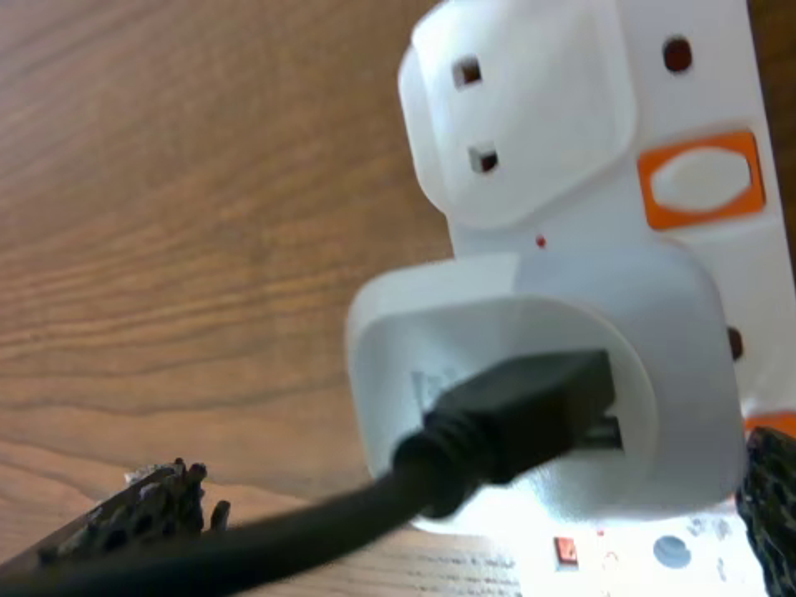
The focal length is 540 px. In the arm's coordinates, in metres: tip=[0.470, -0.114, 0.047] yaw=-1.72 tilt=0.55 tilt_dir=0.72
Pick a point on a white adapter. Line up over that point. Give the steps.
White adapter: at (451, 315)
Spot straight below the gripper: (448, 493)
Error right in the image: about 0.002 m
Error up in the image: about 0.033 m
Image right, in the arm's axes = (cos(yaw), sin(yaw)) = (cos(-1.72), sin(-1.72)) = (-0.149, -0.989)
Image up, in the arm's axes = (-sin(yaw), cos(yaw)) = (0.989, -0.149)
Move = error right * image right + error up * image up = 0.002 * (-0.149, -0.989) + 0.033 * (0.989, -0.149) = (0.032, -0.007) m
New position = tip + move = (0.470, -0.114) + (0.032, -0.007) = (0.502, -0.121) m
Distance to move = sqrt(0.032^2 + (-0.007)^2) = 0.033 m
Lined up before the move (within 0.02 m)? 0.033 >= 0.02, so no
